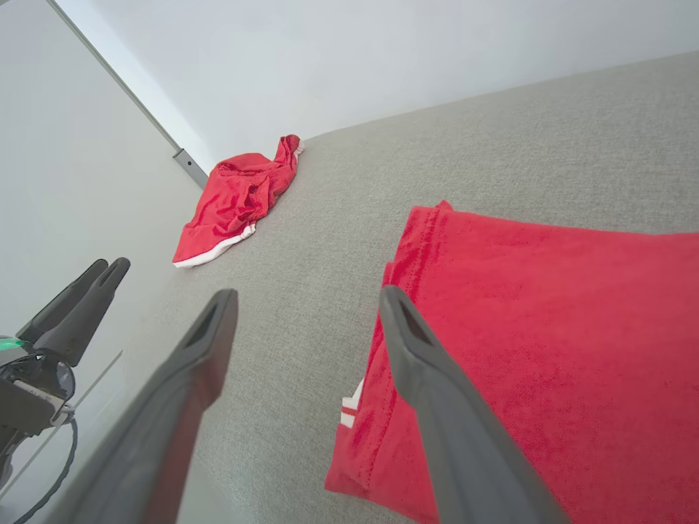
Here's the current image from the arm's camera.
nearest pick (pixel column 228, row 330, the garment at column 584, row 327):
Pixel column 228, row 330.
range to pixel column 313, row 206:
0.418 meters.
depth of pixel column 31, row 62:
0.822 meters.
